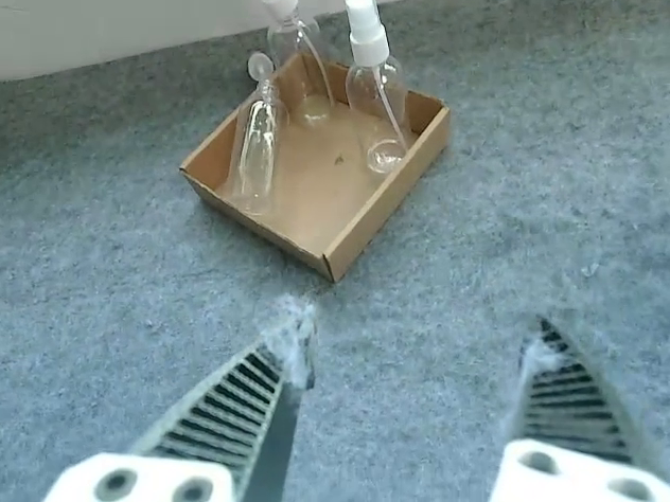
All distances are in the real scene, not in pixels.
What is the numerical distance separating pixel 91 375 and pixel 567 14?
1.610 feet

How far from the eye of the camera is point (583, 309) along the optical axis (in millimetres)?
302

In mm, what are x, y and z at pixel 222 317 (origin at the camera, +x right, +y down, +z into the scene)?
(-83, 49, 351)

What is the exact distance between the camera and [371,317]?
0.327 meters

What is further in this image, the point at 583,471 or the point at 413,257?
the point at 413,257

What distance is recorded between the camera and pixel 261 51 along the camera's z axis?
48.2 centimetres

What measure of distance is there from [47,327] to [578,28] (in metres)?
0.504

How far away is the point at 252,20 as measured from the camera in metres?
0.509

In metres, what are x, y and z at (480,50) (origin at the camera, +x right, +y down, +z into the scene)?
(0.128, -0.177, 0.424)

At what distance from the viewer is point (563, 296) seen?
0.308 meters

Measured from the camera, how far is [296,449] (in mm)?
297

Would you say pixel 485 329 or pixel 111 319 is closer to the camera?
pixel 485 329

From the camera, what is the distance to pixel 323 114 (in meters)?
0.422

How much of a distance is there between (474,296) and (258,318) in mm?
152

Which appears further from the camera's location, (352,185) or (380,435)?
(352,185)

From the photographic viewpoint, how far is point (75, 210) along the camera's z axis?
43.2cm

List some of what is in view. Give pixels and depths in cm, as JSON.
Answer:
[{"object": "box", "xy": [382, 213], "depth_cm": 34.2}, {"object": "carpet", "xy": [122, 292], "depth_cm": 37.9}]

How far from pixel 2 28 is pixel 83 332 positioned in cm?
35.6
